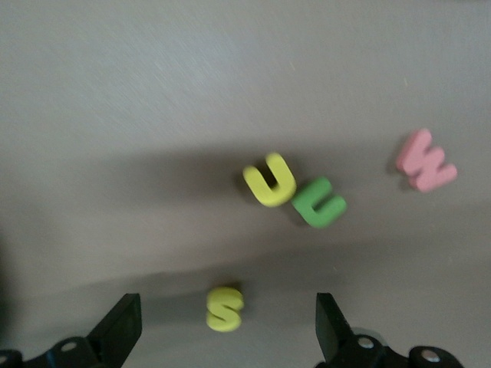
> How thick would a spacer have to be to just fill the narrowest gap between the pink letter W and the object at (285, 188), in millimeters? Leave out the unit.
60
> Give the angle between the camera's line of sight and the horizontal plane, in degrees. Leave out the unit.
77
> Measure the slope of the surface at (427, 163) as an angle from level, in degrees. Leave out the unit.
1
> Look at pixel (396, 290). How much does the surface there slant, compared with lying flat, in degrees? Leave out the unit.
0
